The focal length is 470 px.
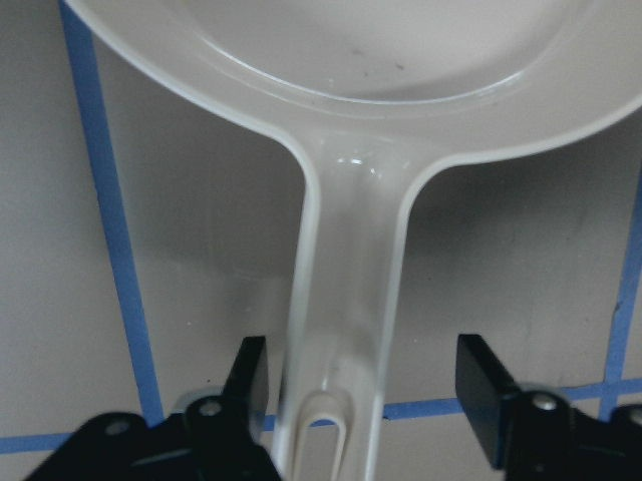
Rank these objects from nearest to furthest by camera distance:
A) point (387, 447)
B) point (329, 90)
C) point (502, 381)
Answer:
point (502, 381), point (329, 90), point (387, 447)

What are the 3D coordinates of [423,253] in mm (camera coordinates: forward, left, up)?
(216, -44, -6)

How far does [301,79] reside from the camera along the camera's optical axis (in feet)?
0.600

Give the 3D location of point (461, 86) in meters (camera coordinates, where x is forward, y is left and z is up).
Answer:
(0.190, -0.054, 0.062)

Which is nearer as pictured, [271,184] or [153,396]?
[271,184]

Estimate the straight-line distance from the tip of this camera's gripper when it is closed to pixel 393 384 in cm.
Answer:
8.8

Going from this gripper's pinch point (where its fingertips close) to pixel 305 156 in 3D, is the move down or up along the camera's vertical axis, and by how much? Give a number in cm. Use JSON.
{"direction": "up", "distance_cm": 6.2}

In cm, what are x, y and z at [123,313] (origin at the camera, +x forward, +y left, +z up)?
(21.3, 9.3, -3.4)

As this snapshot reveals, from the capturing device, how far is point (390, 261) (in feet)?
0.476

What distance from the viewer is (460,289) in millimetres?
224

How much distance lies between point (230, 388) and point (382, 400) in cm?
6.0

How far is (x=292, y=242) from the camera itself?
20.9 centimetres

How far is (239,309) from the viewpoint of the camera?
21.7 centimetres

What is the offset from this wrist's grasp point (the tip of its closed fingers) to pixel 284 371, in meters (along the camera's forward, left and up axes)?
(-0.019, 0.025, -0.001)

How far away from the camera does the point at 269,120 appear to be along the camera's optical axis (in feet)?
0.454

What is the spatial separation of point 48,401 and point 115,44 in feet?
0.561

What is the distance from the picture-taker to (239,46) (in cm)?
17.7

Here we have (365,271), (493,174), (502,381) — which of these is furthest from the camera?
(493,174)

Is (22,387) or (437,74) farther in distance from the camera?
(22,387)

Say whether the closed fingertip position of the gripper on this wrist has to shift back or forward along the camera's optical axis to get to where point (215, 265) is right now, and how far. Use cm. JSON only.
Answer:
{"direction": "forward", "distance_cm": 5.0}

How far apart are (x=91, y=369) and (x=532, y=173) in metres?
0.222

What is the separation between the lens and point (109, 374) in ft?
0.729

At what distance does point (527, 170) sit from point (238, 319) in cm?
14.7

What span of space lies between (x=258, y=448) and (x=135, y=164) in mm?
145

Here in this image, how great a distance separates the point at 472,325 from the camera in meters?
0.230

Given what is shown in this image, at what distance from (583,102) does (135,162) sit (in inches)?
6.86
